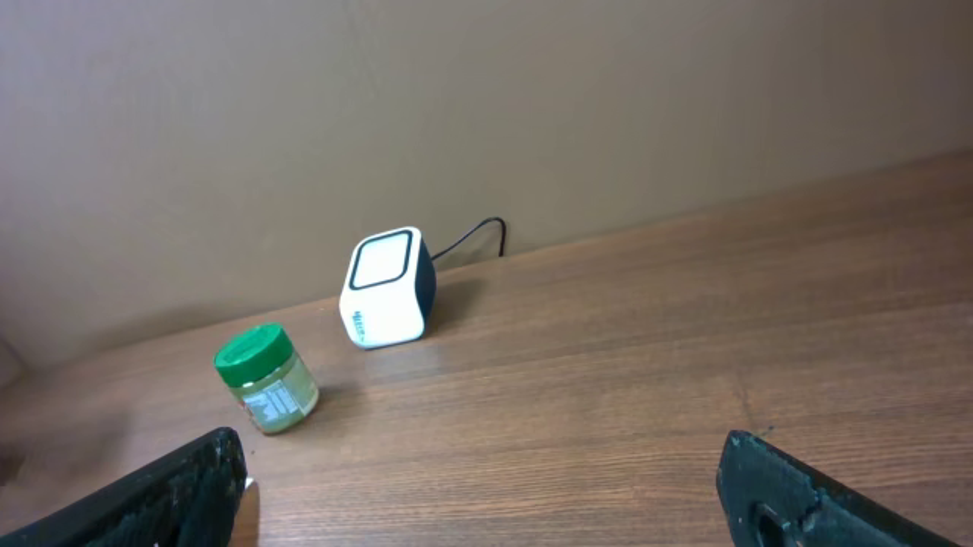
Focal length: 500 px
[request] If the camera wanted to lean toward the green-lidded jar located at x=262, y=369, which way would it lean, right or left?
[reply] Left
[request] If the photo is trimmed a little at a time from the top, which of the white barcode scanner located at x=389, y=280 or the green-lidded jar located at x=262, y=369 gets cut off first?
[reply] The white barcode scanner
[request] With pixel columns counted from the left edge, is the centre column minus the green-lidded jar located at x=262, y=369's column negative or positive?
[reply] Positive
